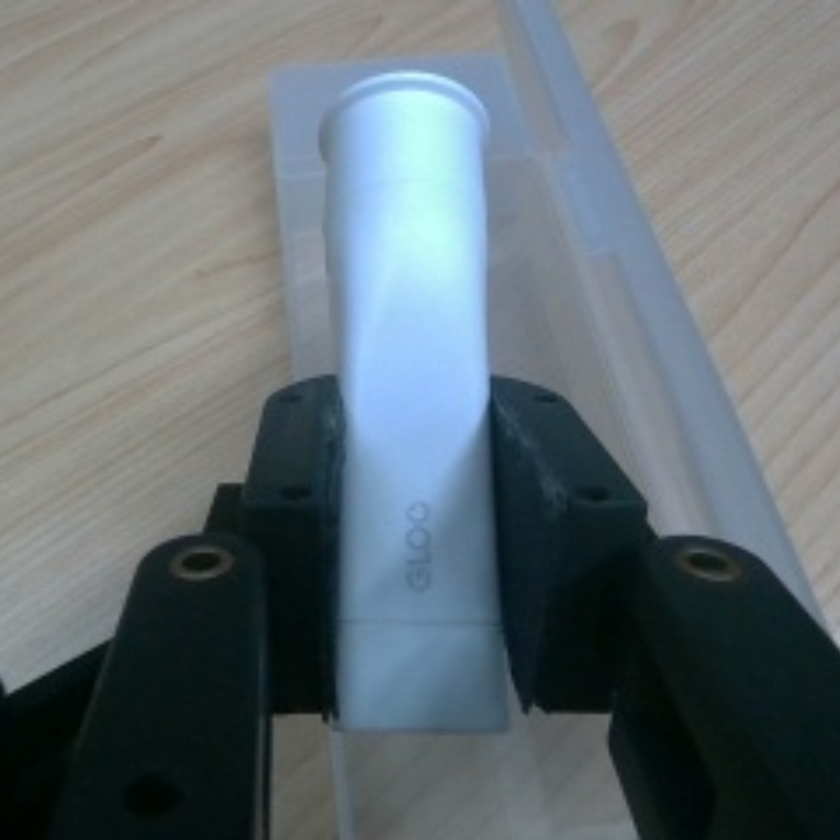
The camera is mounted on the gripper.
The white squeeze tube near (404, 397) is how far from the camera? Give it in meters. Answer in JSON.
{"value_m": 0.101}
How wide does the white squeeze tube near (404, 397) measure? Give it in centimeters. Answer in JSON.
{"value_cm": 1.9}
